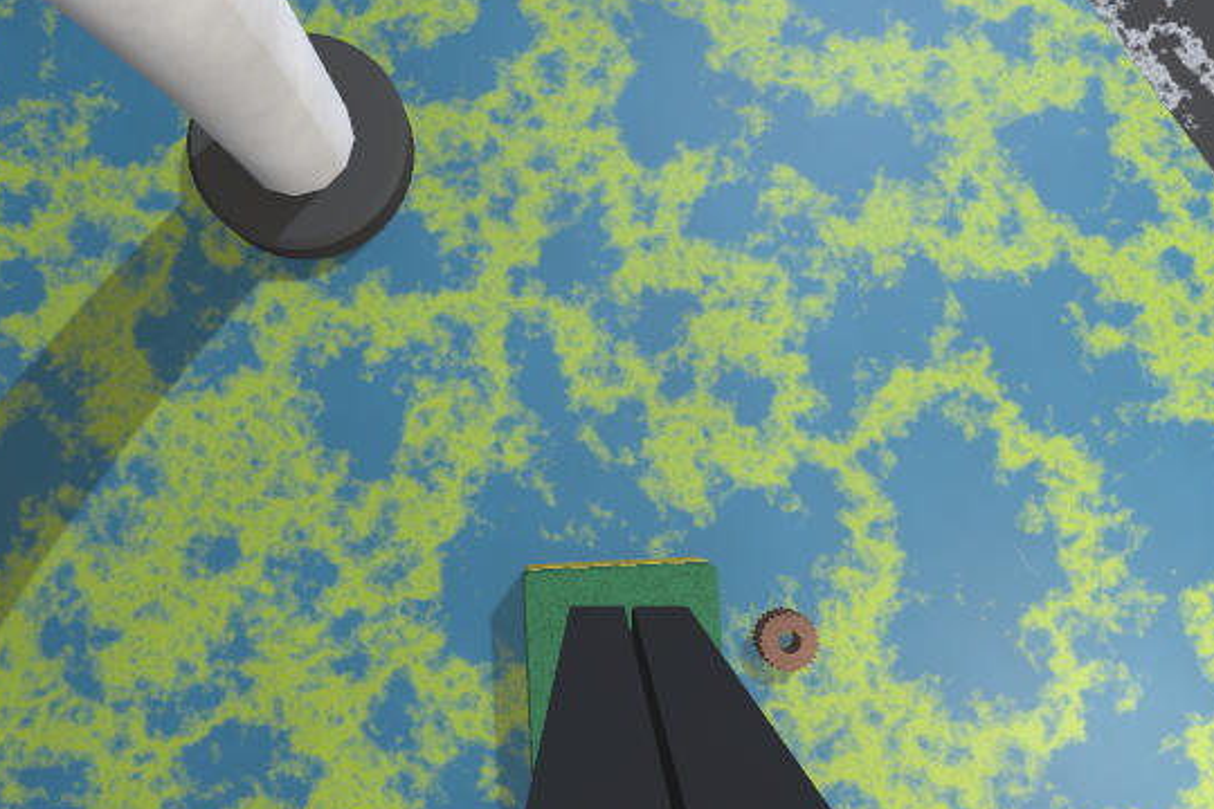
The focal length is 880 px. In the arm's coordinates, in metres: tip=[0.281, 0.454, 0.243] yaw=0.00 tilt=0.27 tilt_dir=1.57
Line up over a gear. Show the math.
Gear: pixel (799, 641)
Going straight down, the gripper lands at: (568, 535)
Gap right in the picture ≈ 0.090 m
Gap up in the picture ≈ -0.040 m
Picture right, in the arm's axes = (cos(yaw), sin(yaw)) = (cos(0.00), sin(0.00)) = (1.000, 0.000)
Picture up, in the arm's axes = (-sin(yaw), cos(yaw)) = (0.000, 1.000)
Move = gap right × picture right + gap up × picture up = 0.090 × (1.000, 0.000) + (-0.040) × (0.000, 1.000) = (0.090, -0.040) m
Target = tip + move = (0.281, 0.454) + (0.090, -0.040) = (0.371, 0.414) m
Length of the move = √(0.090² + (-0.040)²) = 0.098 m
Lined up before the move (within 0.02 m)? 0.098 ≥ 0.02, so no
